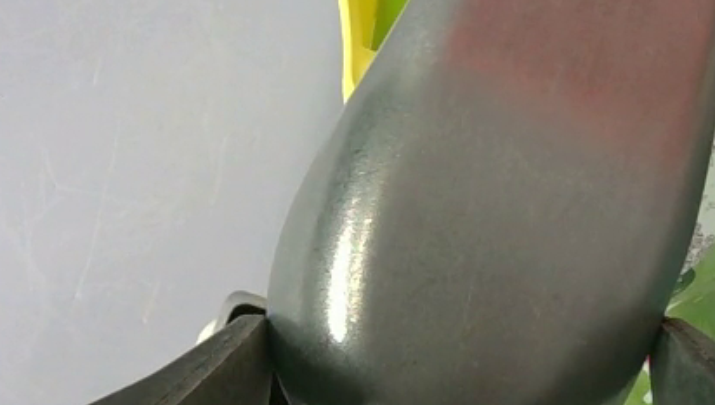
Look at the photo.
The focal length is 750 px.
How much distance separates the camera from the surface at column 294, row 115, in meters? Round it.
0.84 m
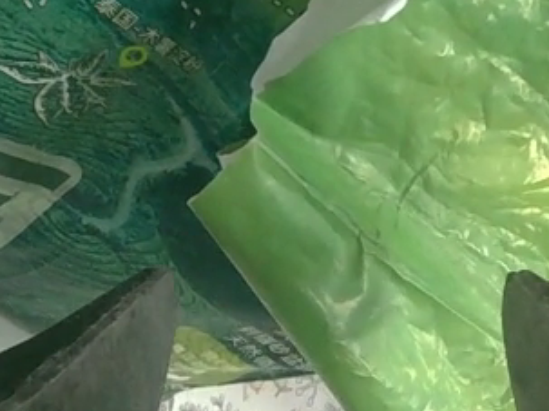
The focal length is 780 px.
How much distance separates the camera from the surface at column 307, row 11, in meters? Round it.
0.14 m
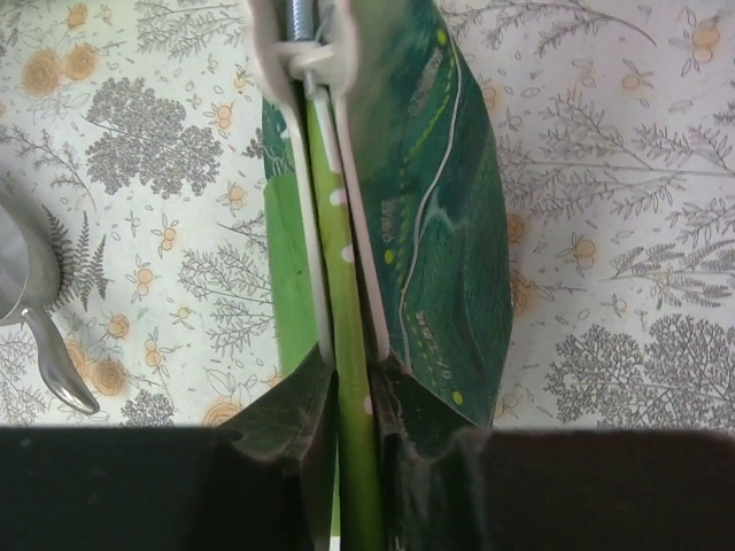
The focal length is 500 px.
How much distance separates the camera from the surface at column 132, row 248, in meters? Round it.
0.37 m
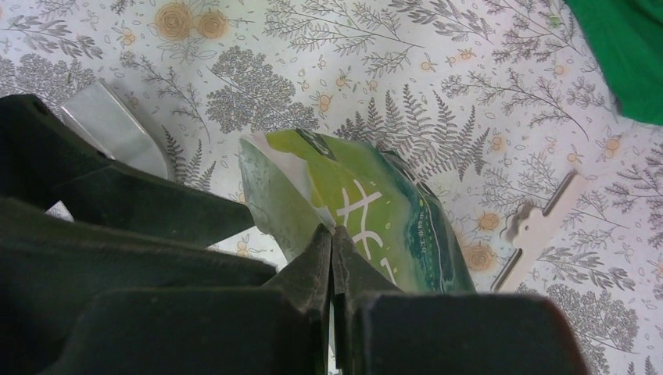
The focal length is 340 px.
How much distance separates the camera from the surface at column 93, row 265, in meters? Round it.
0.09 m
